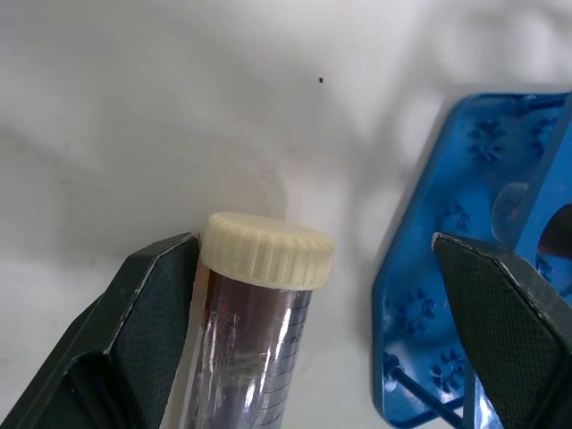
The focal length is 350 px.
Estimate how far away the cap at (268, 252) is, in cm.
9.4
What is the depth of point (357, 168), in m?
0.121
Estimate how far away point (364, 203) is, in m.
0.125
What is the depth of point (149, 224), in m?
0.097
